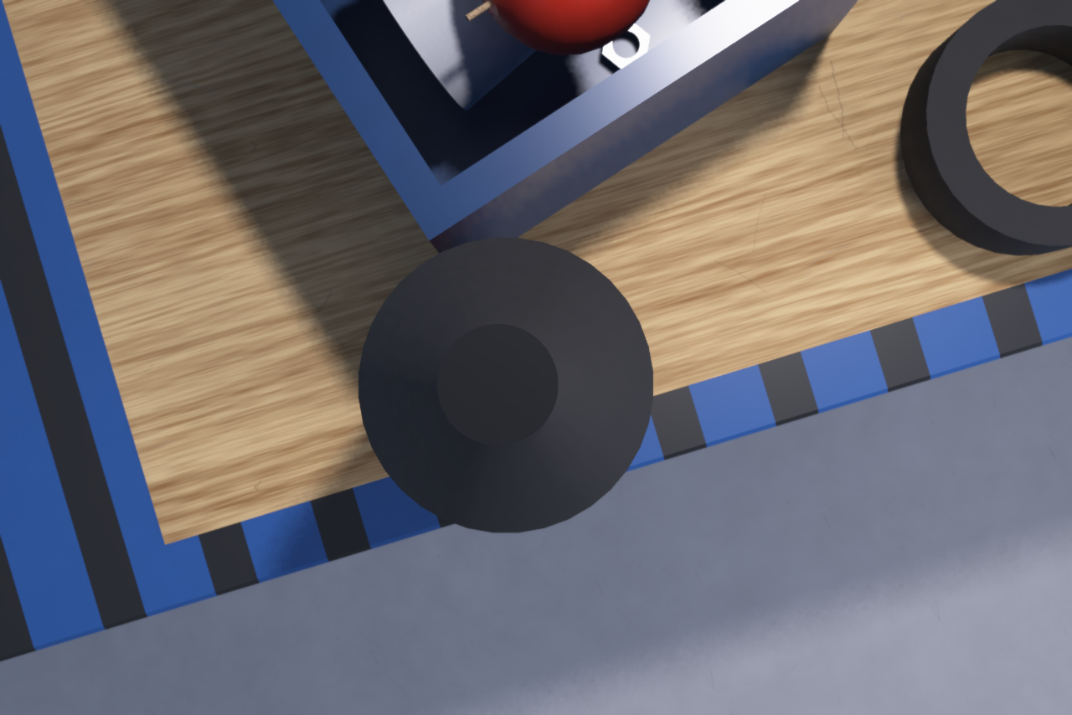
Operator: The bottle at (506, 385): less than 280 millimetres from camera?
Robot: no
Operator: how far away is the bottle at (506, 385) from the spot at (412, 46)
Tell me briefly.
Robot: ~347 millimetres
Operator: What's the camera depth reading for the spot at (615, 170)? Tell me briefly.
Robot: Depth: 682 millimetres.
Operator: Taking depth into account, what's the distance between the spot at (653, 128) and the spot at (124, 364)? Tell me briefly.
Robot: Close to 261 millimetres.
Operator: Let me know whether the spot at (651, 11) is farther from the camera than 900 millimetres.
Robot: no
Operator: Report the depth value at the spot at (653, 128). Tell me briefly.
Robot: About 619 millimetres from the camera.
